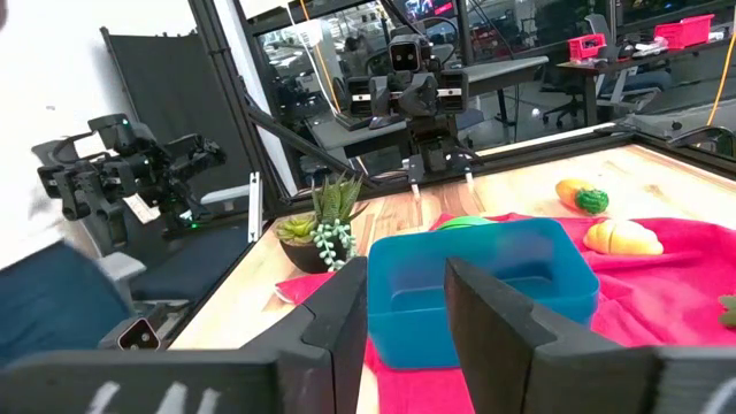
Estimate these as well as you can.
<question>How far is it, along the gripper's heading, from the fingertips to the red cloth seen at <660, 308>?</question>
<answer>about 16 centimetres</answer>
